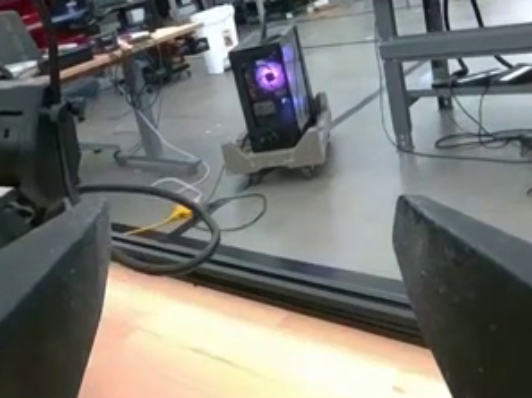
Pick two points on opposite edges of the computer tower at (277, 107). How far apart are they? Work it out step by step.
Physical size ≈ 48.5 cm
Opposite edges: (262, 40), (286, 147)
Size in pixels = √((286 − 262)² + (147 − 40)²) = 110 px
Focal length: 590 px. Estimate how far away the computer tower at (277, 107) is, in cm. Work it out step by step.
Distance from the camera = focal length × physical size ÷ size in pixels = 590 × 48.5 ÷ 110 = 260.1 cm
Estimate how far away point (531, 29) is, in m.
2.069
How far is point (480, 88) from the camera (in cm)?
246.8
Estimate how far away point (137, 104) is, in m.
3.080
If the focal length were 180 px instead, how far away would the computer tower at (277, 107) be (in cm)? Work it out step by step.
Distance from the camera = focal length × physical size ÷ size in pixels = 180 × 48.5 ÷ 110 = 79.4 cm
